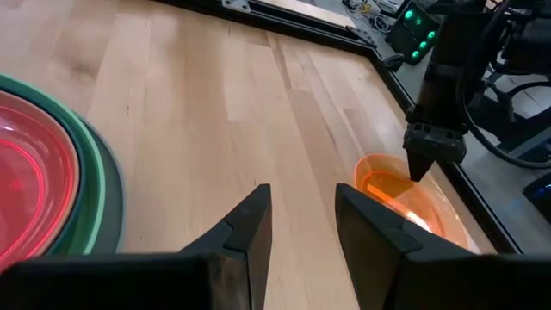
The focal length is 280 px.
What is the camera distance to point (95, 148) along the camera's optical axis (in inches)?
8.12

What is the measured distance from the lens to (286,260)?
246mm

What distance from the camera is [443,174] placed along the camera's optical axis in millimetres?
426

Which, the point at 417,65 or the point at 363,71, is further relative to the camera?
the point at 417,65

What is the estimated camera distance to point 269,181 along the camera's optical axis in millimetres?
295

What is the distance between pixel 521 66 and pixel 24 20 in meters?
0.526

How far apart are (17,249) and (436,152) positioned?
1.116 feet

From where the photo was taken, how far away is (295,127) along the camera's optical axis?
368 millimetres

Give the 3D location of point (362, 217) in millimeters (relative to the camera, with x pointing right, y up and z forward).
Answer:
(24, -18, 78)

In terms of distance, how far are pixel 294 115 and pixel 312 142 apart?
0.159 ft

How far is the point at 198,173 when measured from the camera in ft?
0.884

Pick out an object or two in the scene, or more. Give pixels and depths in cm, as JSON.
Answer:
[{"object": "orange plate", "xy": [405, 197], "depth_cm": 35.9}]

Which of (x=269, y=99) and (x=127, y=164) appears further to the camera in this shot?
(x=269, y=99)

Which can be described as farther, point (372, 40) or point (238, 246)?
point (372, 40)

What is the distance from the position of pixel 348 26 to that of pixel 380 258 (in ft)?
2.112

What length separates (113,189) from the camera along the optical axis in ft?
0.669

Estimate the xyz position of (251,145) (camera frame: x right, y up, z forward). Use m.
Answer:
(-0.026, 0.009, 0.318)

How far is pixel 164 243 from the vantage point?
218 mm
